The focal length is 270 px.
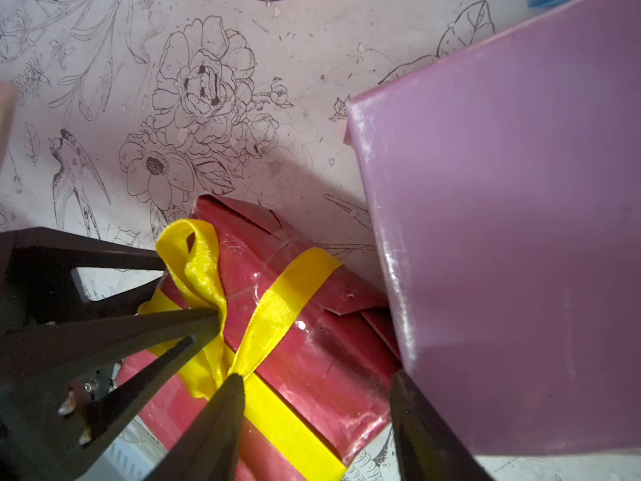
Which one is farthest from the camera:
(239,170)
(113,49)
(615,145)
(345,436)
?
(113,49)

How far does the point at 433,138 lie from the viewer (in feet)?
0.312

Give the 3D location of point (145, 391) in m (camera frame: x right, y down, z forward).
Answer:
(-0.081, 0.065, 0.124)

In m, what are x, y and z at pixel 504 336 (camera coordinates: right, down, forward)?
(0.063, 0.031, 0.095)

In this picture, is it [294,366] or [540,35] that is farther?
[294,366]

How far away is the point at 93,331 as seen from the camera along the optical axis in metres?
0.101

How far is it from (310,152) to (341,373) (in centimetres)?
13.8

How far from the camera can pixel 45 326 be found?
0.096 metres

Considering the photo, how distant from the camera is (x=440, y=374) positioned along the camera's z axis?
10.3cm

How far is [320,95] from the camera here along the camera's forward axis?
0.188 metres

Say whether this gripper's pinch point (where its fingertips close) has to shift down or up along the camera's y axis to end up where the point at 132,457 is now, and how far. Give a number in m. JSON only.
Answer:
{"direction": "down", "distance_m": 0.170}

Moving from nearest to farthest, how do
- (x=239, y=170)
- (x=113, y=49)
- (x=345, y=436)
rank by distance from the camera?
1. (x=345, y=436)
2. (x=239, y=170)
3. (x=113, y=49)

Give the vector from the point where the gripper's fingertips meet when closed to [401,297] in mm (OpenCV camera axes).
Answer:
(32, -29, 9)

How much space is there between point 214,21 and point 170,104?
0.074 metres

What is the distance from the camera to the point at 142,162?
10.01 inches

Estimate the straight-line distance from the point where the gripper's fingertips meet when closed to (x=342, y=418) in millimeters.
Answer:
34

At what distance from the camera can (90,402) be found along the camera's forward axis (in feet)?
0.368

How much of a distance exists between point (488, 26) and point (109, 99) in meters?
0.327

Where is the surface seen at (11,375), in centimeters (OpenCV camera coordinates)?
(-9.3, 3.8, 8.0)

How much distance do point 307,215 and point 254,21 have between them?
0.143 meters

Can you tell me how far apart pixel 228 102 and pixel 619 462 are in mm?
324

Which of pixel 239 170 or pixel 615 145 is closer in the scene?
pixel 615 145

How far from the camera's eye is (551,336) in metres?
0.090

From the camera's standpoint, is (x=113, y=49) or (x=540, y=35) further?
(x=113, y=49)

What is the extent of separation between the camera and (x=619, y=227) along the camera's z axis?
81 mm

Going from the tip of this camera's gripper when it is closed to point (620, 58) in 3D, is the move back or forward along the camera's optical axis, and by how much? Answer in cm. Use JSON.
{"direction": "back", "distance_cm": 1.9}
